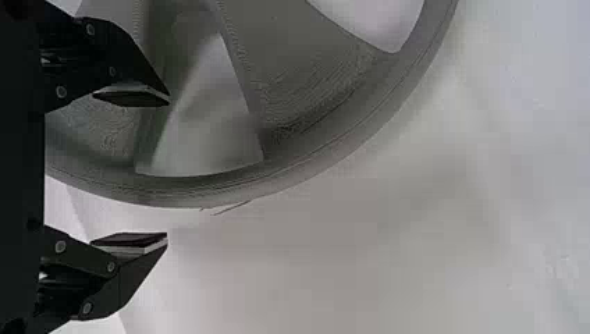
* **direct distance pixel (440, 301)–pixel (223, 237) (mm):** 138
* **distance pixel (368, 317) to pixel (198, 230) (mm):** 118
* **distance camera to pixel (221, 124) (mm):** 179
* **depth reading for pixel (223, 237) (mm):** 190
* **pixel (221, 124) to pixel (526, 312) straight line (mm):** 212
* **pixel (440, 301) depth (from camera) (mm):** 179
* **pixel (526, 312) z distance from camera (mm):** 175
